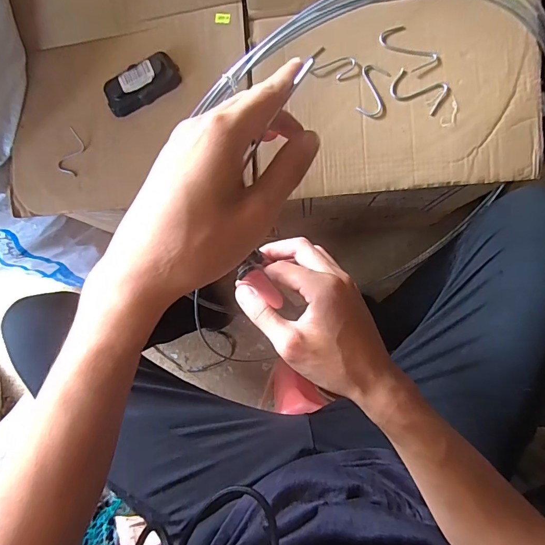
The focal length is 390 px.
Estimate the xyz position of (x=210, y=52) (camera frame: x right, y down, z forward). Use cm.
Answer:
(-8.9, -30.7, 56.6)

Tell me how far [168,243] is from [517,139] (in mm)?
517

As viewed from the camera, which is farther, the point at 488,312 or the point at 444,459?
the point at 488,312

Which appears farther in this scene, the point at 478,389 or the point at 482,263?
the point at 482,263

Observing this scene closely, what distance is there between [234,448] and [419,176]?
0.415 metres

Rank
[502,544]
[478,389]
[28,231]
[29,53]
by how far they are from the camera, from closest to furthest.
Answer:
[502,544], [478,389], [29,53], [28,231]

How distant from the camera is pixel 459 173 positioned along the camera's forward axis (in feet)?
1.730

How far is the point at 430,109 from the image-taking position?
534 mm

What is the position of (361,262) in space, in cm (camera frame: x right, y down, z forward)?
(22.1, -2.2, 101.2)

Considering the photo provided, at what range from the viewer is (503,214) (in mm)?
498

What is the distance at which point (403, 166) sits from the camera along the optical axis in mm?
533

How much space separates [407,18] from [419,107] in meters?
0.121

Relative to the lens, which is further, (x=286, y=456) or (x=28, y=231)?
(x=28, y=231)

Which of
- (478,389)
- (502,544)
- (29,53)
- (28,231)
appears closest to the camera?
(502,544)

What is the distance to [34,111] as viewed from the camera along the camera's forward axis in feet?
1.910

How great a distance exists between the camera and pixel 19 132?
58.8cm

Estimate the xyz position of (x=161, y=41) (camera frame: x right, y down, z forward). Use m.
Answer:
(-0.160, -0.326, 0.569)

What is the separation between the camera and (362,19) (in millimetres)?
552

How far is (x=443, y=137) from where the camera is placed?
531 millimetres

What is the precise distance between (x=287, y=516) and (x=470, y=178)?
1.491 feet

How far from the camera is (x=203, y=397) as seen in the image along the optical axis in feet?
1.610

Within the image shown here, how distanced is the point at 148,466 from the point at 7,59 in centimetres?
59.0

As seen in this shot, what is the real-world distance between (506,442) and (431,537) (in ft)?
0.475
